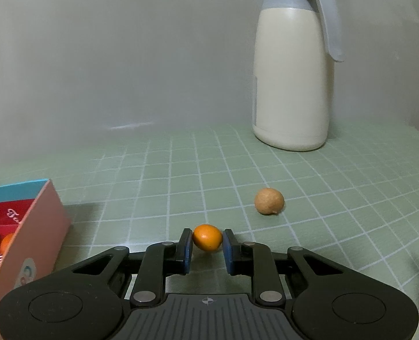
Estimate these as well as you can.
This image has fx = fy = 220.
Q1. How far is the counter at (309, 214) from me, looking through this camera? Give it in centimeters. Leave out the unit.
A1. 20.0

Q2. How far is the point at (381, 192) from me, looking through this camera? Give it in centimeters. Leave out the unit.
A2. 21.6

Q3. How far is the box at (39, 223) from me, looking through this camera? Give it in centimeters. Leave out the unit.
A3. 14.1

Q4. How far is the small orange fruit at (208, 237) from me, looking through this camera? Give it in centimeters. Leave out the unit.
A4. 14.1

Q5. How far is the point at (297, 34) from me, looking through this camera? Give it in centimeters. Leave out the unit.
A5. 22.3

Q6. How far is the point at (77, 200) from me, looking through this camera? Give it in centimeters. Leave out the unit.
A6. 23.7

